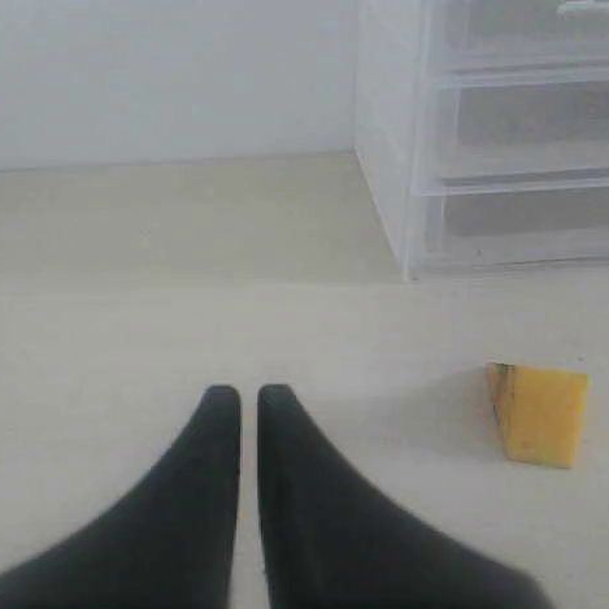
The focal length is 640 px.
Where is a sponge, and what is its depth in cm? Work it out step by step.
Pixel: (540, 410)
Endpoints: (528, 463), (539, 369)
Span in the image = √((539 − 528)² + (463 − 369)²) = 95 px
Real span ≈ 5.0 cm
Depth = focal length × real span / span in the image = 640 × 5.0 / 95 = 33.7 cm
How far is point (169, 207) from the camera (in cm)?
59.7
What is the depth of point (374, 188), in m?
0.563
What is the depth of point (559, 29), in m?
0.379
